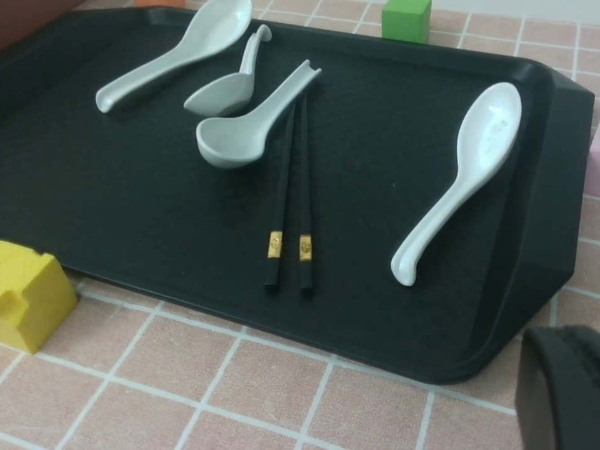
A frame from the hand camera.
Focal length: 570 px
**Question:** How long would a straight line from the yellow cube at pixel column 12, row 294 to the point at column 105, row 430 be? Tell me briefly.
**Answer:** Just about 8cm.

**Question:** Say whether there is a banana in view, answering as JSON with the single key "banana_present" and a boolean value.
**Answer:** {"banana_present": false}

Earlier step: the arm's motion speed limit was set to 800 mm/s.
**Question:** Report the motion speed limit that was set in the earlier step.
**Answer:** The motion speed limit was set to 800 mm/s.

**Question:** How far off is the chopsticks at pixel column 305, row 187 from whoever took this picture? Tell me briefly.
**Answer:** I'd estimate 36cm.

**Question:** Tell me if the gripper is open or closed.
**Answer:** The gripper appears to be open.

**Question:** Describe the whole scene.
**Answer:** A black tray sits on a surface with a pinkish tile pattern, holding several pale spoons and a pair of black chopsticks with gold bands. Around the tray are a few colored blocks, including a yellow one and a green one. Dark parts that look like the gripper show at the edge of the view.

